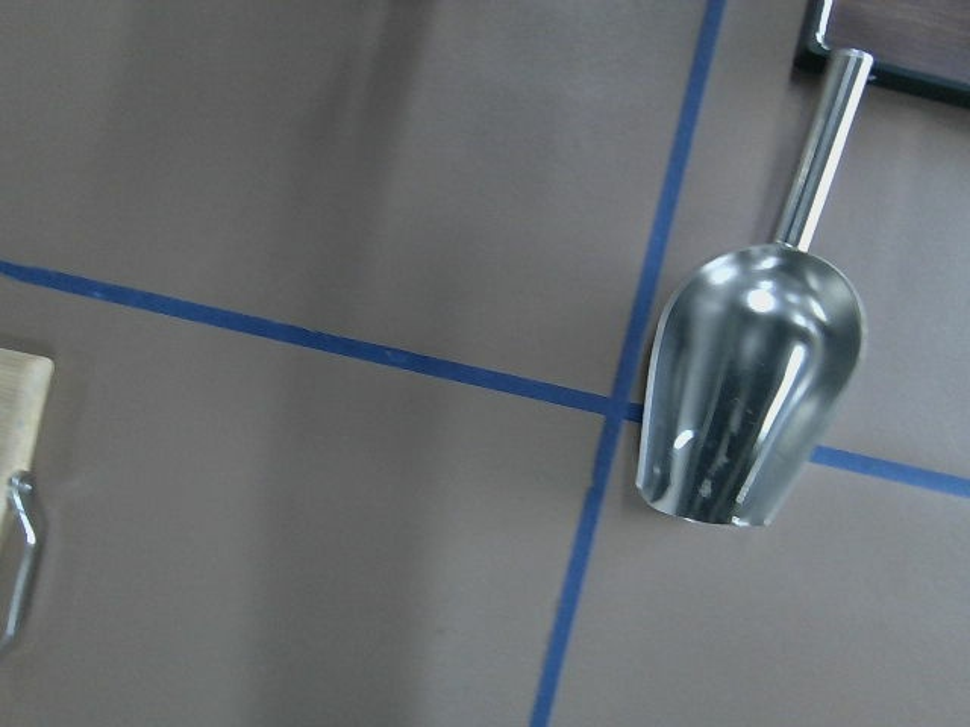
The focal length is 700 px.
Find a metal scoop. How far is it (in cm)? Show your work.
Pixel: (760, 333)
Edge pixels: (715, 259), (863, 329)
Apparent size = √((863 − 715)² + (329 − 259)²) = 164 px
Actual size ≈ 7.8 cm
Distance = focal length × actual size ÷ apparent size = 700 × 7.8 ÷ 164 = 33.3 cm
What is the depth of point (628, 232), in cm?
37.9
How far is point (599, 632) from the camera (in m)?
0.376
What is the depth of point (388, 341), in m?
0.379
